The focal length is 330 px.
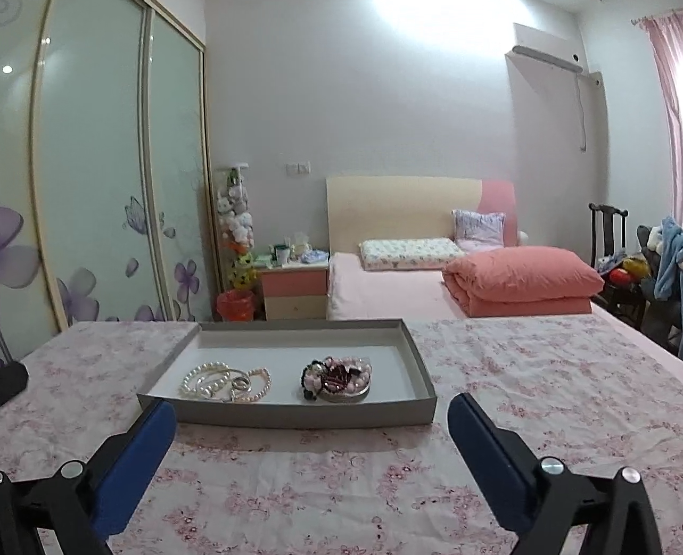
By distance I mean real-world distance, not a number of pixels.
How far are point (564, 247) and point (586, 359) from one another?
2.65 m

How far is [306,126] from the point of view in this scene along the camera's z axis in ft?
7.32

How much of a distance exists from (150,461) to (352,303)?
4.719 feet

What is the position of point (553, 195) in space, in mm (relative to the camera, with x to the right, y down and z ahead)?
(1838, -737, 2352)

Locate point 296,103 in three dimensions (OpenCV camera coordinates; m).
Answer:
(-0.307, -1.297, 2.180)

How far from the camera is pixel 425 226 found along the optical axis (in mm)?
2345

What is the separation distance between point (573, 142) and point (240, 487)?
329.6 centimetres

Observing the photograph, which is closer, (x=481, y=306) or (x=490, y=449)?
(x=490, y=449)

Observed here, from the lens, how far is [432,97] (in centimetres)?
217.4

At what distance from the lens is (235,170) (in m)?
2.13

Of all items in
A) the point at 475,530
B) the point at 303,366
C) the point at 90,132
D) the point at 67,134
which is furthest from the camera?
the point at 90,132

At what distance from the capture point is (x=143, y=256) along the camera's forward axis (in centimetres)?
144.9

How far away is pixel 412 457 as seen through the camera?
0.864 ft

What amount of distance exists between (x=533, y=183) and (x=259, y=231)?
2.27 m

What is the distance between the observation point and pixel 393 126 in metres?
2.24

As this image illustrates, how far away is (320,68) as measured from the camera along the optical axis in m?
2.11

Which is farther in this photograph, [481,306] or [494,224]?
[494,224]
